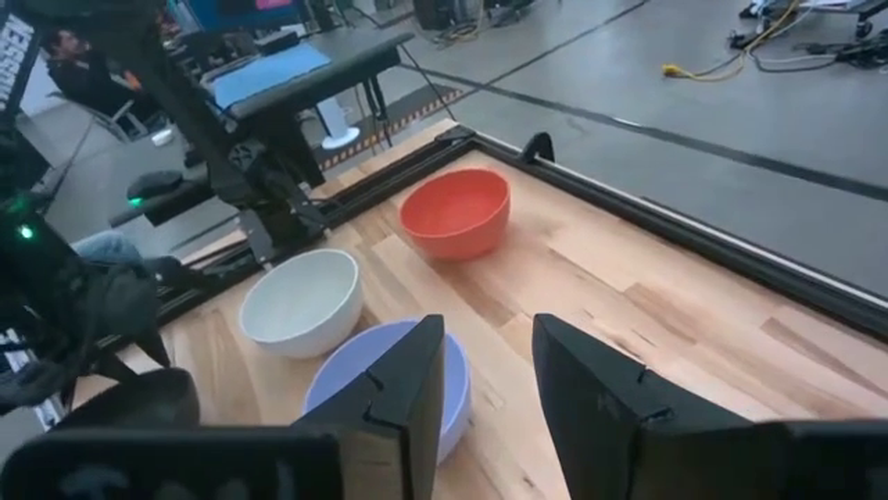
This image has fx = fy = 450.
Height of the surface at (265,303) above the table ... 0.051 m
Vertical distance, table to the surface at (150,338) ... 0.110 m
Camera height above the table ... 0.387 m
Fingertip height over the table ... 0.303 m
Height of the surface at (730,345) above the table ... 0.000 m
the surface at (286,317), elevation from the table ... 0.025 m
